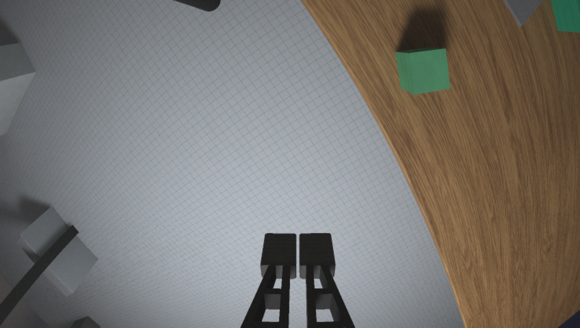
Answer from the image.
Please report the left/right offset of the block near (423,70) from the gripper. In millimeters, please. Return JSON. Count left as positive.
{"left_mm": -128}

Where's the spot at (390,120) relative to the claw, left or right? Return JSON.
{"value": "right"}

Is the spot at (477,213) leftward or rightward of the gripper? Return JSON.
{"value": "right"}

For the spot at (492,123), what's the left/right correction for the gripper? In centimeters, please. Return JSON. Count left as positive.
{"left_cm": -26.8}

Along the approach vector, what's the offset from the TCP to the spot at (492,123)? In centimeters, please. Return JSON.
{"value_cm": 23.7}

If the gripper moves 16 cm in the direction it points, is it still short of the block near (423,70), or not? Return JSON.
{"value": true}

